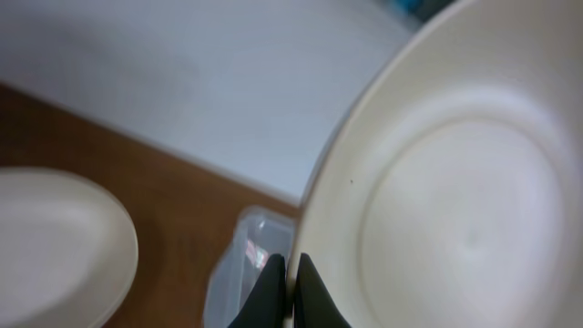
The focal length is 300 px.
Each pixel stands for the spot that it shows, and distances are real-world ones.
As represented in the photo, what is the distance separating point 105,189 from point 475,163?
1.491ft

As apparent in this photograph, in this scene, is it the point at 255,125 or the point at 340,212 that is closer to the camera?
the point at 340,212

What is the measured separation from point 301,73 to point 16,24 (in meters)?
0.384

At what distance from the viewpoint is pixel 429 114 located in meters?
0.119

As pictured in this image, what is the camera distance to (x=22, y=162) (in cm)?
38.1

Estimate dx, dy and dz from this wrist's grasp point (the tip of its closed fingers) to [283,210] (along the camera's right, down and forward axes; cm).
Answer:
(-1.8, 5.9, 50.1)

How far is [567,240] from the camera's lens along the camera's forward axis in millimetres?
146

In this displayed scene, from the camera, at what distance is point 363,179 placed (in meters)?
0.119

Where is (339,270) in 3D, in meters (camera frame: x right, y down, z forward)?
(0.019, 0.043, 0.120)

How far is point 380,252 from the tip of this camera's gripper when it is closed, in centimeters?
5.0

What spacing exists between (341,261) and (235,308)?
0.681 feet

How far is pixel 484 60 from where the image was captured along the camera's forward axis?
114 mm

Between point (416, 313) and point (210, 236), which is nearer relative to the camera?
point (416, 313)

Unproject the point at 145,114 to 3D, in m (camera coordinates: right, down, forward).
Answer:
(-0.244, -0.083, 0.484)

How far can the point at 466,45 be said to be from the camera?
0.357 feet

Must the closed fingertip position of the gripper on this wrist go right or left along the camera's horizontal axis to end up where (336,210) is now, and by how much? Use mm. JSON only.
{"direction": "right", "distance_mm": 18}

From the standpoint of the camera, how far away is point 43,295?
1.010 ft

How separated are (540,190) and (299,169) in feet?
1.487

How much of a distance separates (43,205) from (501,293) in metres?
0.453

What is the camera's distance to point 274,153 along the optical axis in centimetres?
55.3

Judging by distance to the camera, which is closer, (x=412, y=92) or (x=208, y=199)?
(x=412, y=92)

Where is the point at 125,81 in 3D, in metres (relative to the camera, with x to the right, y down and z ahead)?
(-0.255, -0.126, 0.445)

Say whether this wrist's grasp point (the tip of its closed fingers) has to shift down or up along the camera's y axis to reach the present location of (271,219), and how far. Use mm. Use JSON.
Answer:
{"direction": "down", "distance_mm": 35}

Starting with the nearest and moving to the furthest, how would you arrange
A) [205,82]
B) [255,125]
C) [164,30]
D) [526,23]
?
[526,23], [164,30], [205,82], [255,125]

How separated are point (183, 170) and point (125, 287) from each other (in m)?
0.237

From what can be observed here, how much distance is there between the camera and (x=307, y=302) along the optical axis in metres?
0.063

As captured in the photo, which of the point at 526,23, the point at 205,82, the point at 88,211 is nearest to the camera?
the point at 526,23
